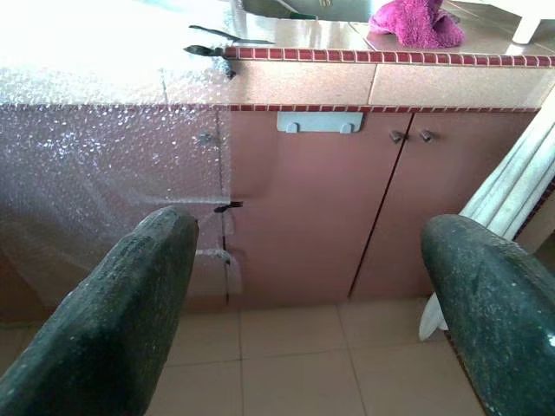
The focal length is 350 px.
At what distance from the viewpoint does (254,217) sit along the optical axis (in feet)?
2.45

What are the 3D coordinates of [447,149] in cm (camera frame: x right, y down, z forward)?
(33.5, -10.3, 67.4)

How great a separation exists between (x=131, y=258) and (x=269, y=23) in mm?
566

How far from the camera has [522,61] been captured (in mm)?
524

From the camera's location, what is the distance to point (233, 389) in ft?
2.81

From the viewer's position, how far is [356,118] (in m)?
0.60

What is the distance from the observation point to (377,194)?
0.75 meters

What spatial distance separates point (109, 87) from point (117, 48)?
4.8 centimetres

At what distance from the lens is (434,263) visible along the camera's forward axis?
92mm

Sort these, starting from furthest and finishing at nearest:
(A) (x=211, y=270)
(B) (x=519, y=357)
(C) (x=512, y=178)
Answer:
(A) (x=211, y=270) → (C) (x=512, y=178) → (B) (x=519, y=357)

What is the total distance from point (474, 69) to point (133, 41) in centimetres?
48.3

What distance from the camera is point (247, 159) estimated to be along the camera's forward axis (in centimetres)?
63.1

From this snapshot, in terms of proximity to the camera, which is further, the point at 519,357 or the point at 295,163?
the point at 295,163

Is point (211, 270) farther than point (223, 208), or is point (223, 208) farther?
point (211, 270)

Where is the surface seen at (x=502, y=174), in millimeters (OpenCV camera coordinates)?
(407, -49, 616)

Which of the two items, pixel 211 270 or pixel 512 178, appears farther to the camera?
pixel 211 270

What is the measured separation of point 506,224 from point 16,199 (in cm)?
89.9

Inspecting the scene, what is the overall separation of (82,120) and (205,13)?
23.4 cm

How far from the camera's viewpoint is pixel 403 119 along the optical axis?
615mm

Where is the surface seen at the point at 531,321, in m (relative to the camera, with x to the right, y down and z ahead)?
(0.045, 0.021, 0.060)

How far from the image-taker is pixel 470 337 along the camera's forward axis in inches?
2.98

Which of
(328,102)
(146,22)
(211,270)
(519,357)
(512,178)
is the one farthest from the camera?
(211,270)

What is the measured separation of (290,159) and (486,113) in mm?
361
